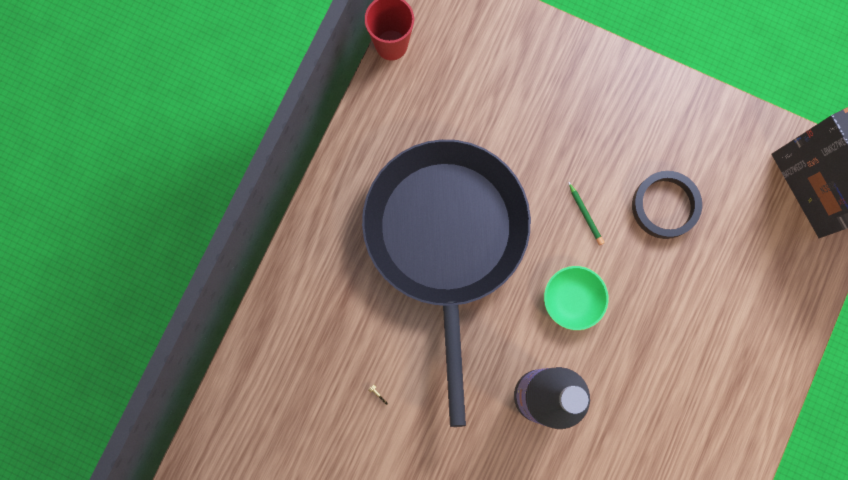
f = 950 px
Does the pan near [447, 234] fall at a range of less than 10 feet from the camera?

yes

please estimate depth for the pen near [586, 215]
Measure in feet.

The z-distance from the camera to the pen near [586, 215] is 4.5 feet.

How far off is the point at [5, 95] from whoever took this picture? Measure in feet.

The estimated depth of the point at [5, 95] from the camera is 7.3 feet.

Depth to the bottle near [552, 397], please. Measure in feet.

The depth at the bottle near [552, 397] is 3.7 feet.

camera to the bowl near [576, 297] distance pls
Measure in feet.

Relative to the camera, the bowl near [576, 297] sits at a depth of 4.5 feet.

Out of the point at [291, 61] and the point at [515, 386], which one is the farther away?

Of the point at [291, 61] and the point at [515, 386], the more remote from the camera is the point at [291, 61].

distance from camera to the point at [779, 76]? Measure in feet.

Looking through the camera, the point at [779, 76] is about 7.4 feet away.

